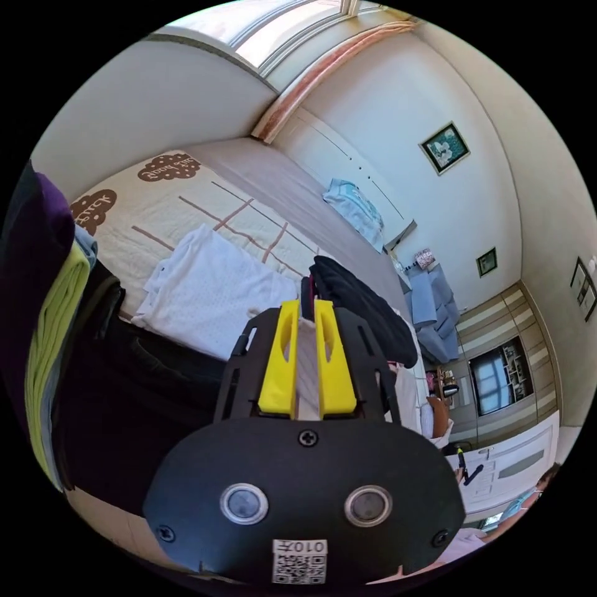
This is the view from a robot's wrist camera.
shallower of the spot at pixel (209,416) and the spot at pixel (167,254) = the spot at pixel (209,416)
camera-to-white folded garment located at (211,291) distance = 31.3 cm
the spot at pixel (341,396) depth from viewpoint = 6.5 cm
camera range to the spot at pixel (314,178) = 169.0 cm
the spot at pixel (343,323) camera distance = 10.1 cm
